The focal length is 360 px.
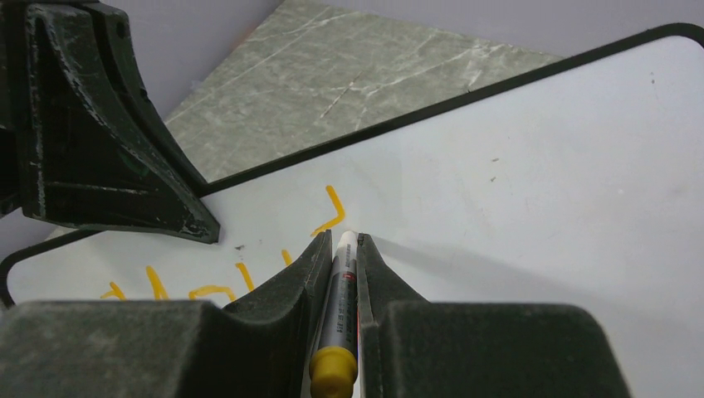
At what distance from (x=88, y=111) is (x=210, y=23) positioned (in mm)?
605

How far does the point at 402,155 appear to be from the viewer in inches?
7.73

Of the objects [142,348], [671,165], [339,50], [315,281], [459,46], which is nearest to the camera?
[142,348]

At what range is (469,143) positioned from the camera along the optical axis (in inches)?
7.59

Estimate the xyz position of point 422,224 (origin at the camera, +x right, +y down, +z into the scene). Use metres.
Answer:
(0.036, 0.015, 0.201)

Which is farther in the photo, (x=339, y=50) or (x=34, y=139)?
(x=339, y=50)

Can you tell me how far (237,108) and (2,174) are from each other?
1.499ft

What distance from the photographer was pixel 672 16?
14.40 inches

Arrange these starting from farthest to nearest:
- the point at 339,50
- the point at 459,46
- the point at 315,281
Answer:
1. the point at 339,50
2. the point at 459,46
3. the point at 315,281

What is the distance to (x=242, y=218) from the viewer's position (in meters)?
0.21

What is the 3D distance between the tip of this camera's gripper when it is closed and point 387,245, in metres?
0.06

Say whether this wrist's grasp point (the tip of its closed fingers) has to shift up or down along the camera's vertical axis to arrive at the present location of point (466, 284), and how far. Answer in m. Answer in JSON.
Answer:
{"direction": "down", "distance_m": 0.031}

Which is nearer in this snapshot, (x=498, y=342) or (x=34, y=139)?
(x=498, y=342)

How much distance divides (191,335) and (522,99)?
7.70 inches

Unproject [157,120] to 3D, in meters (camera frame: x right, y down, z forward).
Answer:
(-0.109, -0.042, 0.195)

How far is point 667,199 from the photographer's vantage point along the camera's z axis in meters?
0.18

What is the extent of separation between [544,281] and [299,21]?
2.104 feet

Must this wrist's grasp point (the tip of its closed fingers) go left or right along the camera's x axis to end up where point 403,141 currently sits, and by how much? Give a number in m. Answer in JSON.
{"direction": "right", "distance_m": 0.030}

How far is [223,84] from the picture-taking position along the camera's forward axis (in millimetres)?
635

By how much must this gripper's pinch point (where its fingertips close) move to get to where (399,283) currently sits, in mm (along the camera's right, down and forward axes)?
(16, 4, -57)

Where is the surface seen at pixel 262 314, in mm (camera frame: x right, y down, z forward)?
(-18, 22, 68)

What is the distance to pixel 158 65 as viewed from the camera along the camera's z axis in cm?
62.3

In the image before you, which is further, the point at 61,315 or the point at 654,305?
the point at 654,305

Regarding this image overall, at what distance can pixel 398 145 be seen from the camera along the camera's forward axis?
0.20m

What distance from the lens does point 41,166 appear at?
0.16 meters

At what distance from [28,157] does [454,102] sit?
0.20 meters

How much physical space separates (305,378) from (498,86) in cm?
17.0
